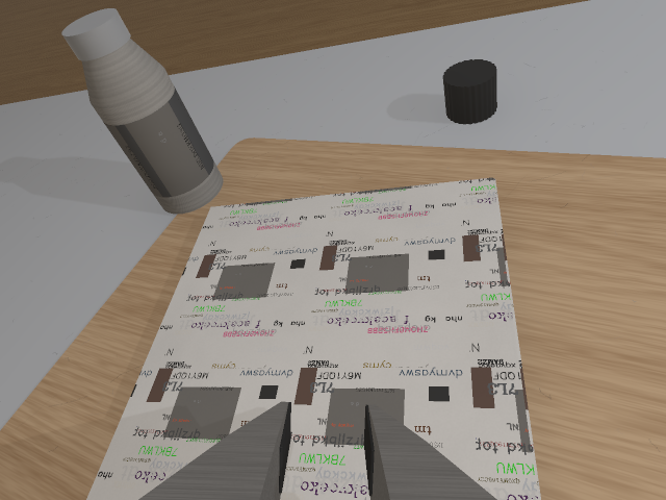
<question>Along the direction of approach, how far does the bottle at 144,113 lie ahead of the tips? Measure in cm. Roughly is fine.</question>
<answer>13 centimetres.</answer>
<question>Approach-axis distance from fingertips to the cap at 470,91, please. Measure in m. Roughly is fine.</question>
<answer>0.16 metres.</answer>
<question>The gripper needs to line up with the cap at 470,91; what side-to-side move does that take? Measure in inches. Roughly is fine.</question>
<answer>Right by 3 inches.</answer>
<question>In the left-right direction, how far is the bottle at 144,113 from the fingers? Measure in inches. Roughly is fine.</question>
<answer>Left by 4 inches.</answer>
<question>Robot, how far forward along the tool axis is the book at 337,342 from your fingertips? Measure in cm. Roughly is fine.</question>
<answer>6 centimetres.</answer>
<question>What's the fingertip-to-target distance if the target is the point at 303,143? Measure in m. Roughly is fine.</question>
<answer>0.23 metres.</answer>
